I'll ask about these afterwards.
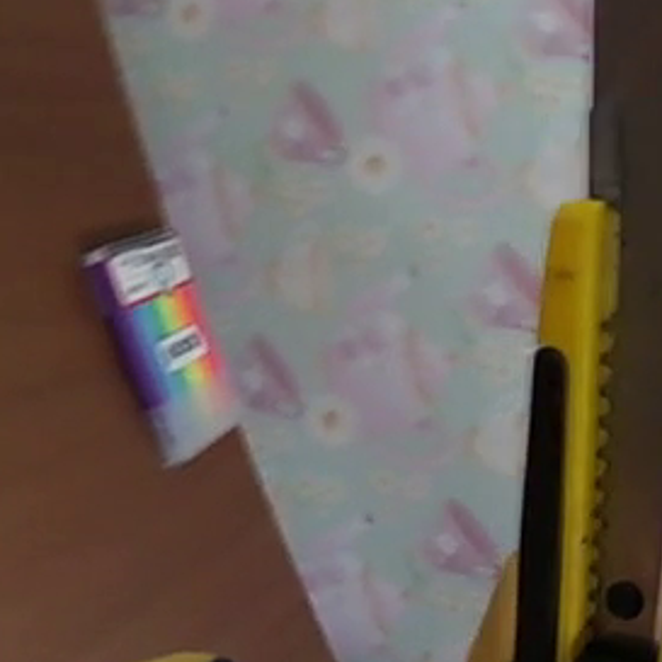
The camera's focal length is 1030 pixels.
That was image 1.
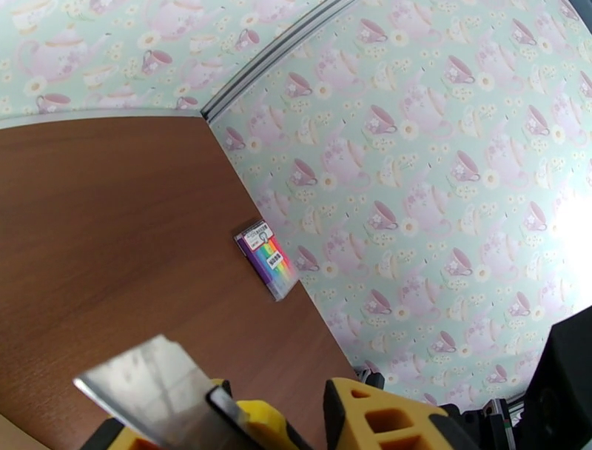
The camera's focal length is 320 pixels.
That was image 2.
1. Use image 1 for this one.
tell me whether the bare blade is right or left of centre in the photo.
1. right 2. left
1
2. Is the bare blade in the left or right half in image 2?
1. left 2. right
1
